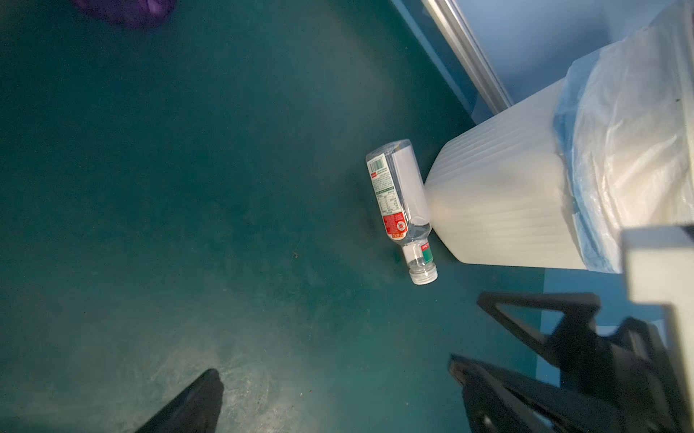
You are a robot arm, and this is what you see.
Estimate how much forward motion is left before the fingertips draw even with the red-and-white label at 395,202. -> 24.3 cm
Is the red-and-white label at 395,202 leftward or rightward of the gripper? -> Right
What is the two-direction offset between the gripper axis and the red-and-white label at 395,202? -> 7.4 cm to the right, 2.3 cm down
